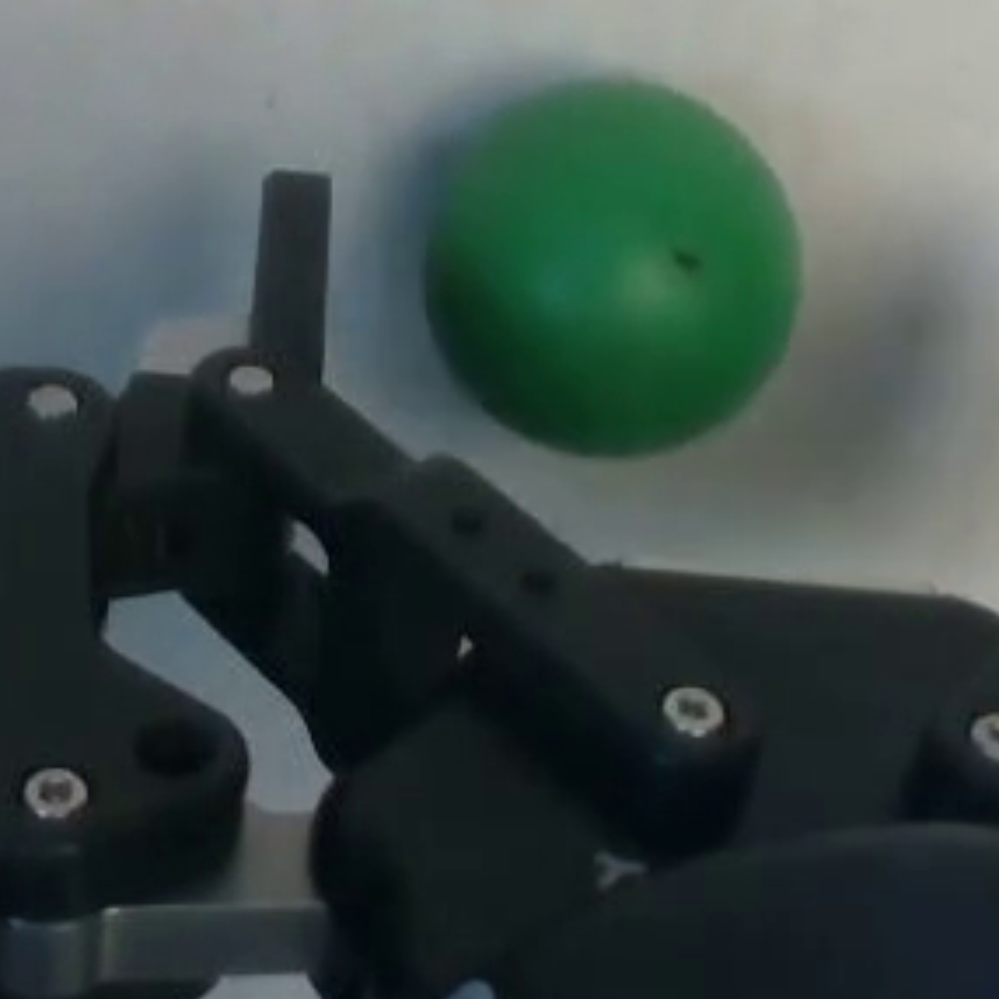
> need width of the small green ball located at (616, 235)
4.1cm
